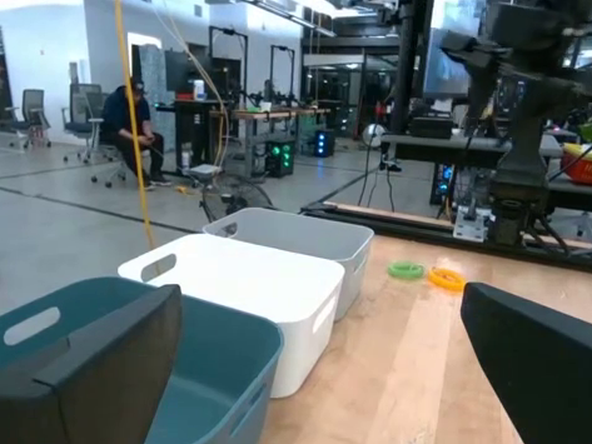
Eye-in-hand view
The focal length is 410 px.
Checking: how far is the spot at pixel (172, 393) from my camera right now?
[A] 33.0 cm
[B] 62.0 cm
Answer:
A
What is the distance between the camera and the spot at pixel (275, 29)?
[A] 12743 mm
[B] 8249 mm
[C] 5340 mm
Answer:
C
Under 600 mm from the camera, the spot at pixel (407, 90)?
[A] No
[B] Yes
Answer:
A
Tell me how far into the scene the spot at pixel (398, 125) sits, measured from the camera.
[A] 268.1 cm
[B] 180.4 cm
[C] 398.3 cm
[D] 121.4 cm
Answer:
D
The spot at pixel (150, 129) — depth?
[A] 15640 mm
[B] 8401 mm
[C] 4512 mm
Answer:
C
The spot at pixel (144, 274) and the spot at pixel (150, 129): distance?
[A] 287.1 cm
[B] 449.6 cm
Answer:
B
